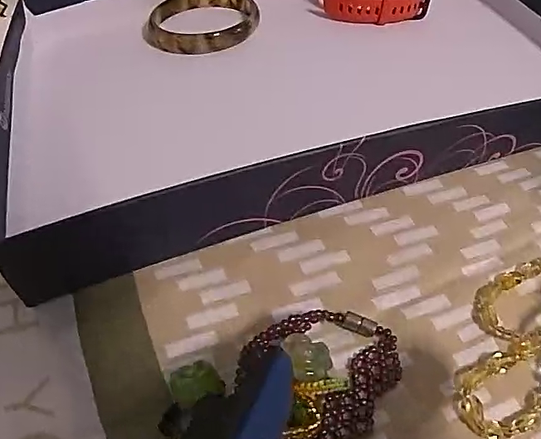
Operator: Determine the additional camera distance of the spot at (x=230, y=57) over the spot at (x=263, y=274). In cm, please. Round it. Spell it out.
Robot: Eight centimetres
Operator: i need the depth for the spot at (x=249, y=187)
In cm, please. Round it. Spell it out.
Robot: Sixteen centimetres
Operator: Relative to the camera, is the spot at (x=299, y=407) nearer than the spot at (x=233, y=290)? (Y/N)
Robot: Y
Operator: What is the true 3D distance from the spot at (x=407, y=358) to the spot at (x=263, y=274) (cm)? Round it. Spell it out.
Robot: Five centimetres
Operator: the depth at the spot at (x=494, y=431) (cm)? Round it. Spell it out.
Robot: Thirteen centimetres
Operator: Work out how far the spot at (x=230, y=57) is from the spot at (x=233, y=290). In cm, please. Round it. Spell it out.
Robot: Thirteen centimetres
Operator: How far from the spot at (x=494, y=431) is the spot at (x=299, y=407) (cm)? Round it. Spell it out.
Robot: Six centimetres
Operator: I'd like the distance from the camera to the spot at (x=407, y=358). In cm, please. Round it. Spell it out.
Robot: Fourteen centimetres
